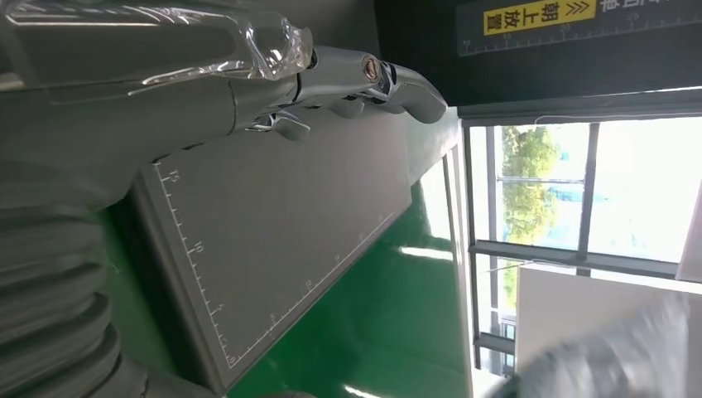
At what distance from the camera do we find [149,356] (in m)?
0.258
